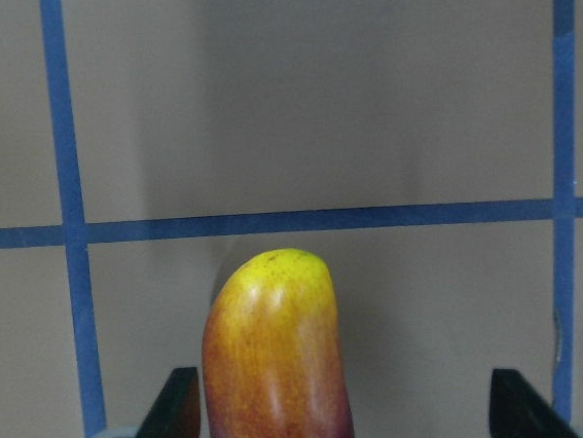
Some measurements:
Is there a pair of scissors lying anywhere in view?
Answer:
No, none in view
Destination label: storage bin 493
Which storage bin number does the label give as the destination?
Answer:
The label says it should go to storage bin 493.
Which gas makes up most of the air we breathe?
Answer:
Nitrogen
Let me know the depth of the mango seen at <277, 370>. No need to be exact.
Answer:
roughly 18 centimeters
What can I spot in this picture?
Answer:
A mango-like fruit, blue tape lines, dark gripper tips, a pale curved edge
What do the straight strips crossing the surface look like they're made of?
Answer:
Adhesive tape
Tell me: the spot at pixel <252, 103> or the spot at pixel <263, 366>, which is nearer the camera?
Answer:
the spot at pixel <263, 366>
